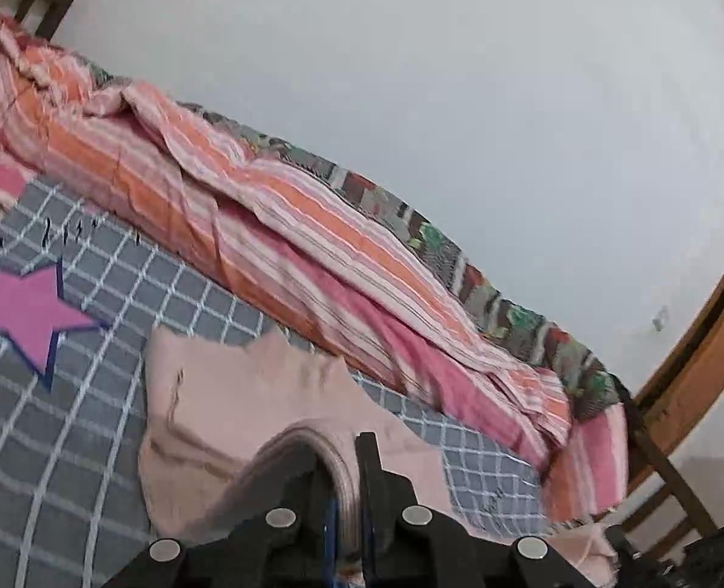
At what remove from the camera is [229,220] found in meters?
0.487

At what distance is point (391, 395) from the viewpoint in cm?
55.8

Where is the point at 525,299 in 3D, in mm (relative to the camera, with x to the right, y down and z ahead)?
(453, 4, 965)

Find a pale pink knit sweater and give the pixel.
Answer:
(229,406)

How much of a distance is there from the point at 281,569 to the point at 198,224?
481mm

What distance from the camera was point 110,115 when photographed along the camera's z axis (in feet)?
1.421

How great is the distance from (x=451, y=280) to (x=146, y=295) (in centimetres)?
54.1

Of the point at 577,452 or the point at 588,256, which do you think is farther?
the point at 588,256

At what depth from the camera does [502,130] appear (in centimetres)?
79.6

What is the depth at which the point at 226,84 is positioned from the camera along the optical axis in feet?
2.157

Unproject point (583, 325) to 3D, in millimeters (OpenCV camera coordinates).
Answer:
(713, 77, 1049)

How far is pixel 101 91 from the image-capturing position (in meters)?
0.456

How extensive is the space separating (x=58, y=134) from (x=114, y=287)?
0.288 meters

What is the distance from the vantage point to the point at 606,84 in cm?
78.8

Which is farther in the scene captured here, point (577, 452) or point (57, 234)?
point (577, 452)

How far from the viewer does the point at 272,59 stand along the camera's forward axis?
657mm

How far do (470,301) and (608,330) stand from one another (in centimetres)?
72.2

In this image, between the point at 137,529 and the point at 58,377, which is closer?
the point at 137,529
